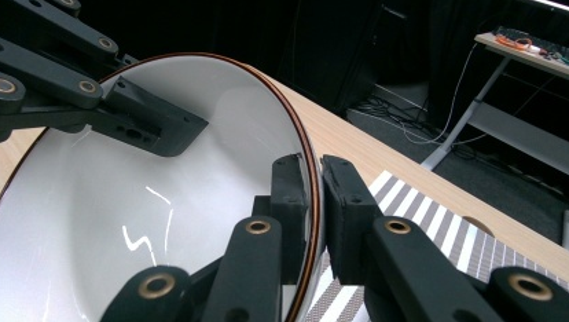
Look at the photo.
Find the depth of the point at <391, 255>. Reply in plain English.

It's roughly 6.0 cm from the lens.

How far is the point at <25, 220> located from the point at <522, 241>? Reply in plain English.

~54.4 cm

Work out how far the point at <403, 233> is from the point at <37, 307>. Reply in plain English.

They're about 13.1 cm apart.

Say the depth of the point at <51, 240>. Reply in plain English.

11.9 cm.

